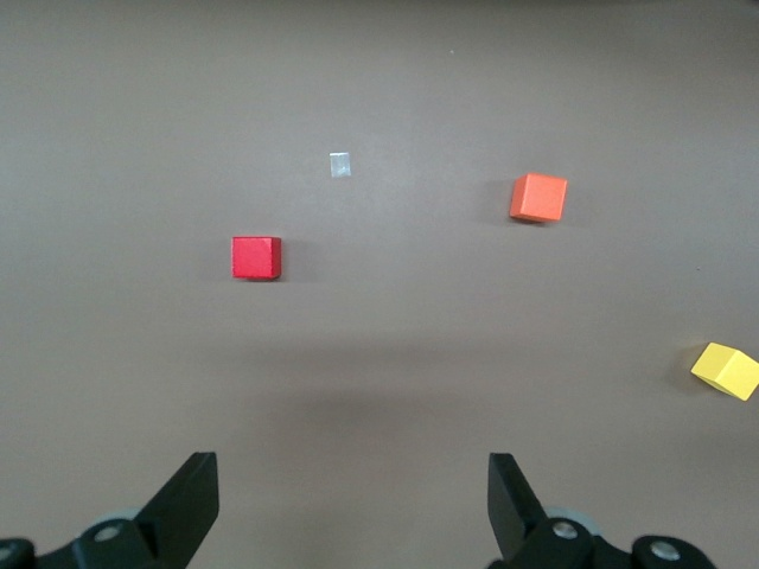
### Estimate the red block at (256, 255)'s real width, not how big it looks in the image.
The width of the red block at (256, 255) is 57 mm.

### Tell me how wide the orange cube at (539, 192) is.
The width across the orange cube at (539, 192) works out to 58 mm.

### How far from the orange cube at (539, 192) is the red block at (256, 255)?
The distance separating the red block at (256, 255) and the orange cube at (539, 192) is roughly 342 mm.

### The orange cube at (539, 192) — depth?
From the viewpoint of this photo, the orange cube at (539, 192) is 540 mm away.

